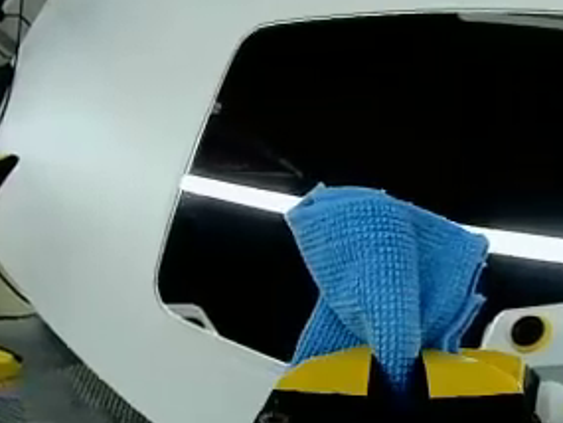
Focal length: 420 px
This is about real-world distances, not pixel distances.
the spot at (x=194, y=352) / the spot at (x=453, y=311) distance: 5.0 inches.
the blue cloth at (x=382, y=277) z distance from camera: 4.0 inches.
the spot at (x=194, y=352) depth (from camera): 7.4 inches.
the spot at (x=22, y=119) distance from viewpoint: 17.1 inches.
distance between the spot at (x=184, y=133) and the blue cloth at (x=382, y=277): 6.7 inches.
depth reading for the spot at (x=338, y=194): 4.5 inches.
